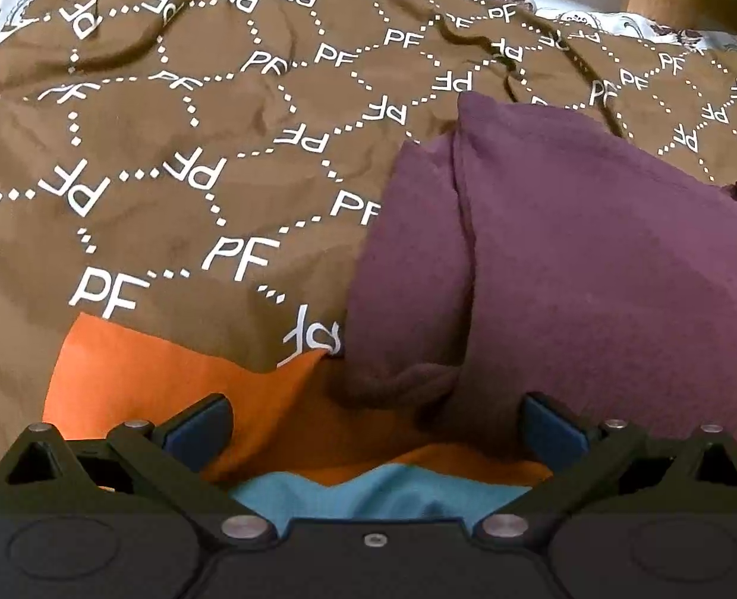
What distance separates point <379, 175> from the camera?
approx. 269 mm
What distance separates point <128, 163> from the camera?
approx. 208 mm
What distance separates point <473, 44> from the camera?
approx. 340 mm
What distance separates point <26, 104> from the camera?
approx. 174 mm
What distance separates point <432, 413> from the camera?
approx. 154 mm
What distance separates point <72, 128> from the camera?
approx. 187 mm
